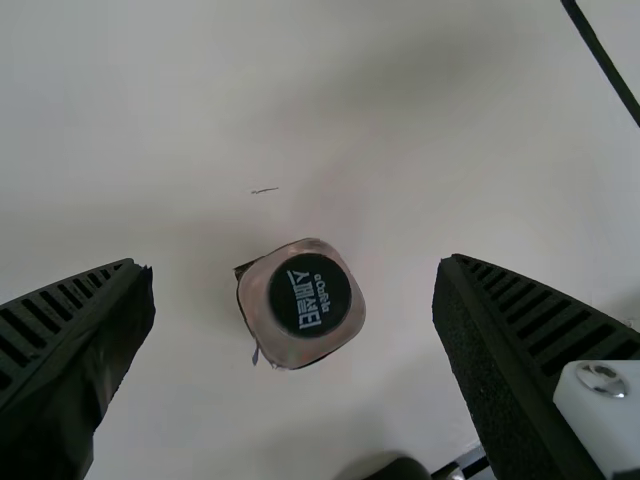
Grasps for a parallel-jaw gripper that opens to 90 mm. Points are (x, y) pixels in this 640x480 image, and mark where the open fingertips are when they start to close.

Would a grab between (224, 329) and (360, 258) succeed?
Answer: Yes

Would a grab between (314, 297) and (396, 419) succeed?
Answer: No

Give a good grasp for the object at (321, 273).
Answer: [[258, 249], [338, 369]]

